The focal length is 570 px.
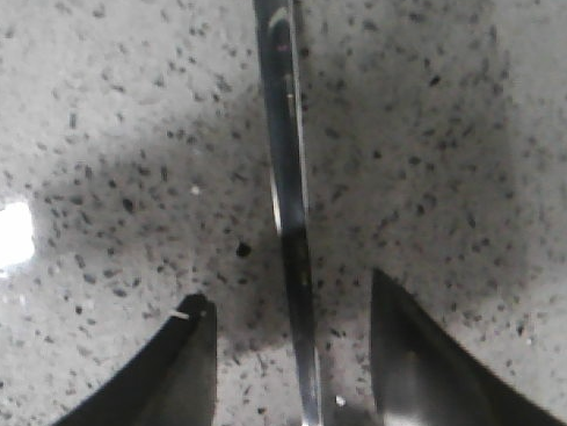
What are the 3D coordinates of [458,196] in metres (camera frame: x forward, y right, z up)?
(0.130, 0.040, 0.004)

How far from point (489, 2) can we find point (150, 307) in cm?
9.9

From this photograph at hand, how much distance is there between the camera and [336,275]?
0.134m

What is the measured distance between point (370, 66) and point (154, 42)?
45 millimetres

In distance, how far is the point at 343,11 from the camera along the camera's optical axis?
0.115 metres

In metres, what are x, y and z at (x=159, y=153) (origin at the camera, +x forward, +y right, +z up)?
(0.121, -0.026, 0.013)

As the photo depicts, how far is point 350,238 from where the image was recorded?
0.131 m

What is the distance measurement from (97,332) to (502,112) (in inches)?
4.07

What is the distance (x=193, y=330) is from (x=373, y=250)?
0.052 metres

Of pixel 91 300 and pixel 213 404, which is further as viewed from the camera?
pixel 91 300

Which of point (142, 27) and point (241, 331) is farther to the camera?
point (241, 331)

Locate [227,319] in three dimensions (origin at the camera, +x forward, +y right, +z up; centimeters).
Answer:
(13.5, -1.3, -2.5)

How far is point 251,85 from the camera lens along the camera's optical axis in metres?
0.118

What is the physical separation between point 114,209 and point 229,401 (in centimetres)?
5.4

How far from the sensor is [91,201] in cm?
12.3

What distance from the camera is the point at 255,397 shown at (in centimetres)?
14.2

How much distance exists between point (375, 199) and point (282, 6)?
0.152 ft

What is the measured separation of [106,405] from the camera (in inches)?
3.03

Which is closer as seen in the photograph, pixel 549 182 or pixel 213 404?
pixel 213 404

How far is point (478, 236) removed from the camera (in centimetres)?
13.3

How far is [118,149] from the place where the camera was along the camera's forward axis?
12.0 cm
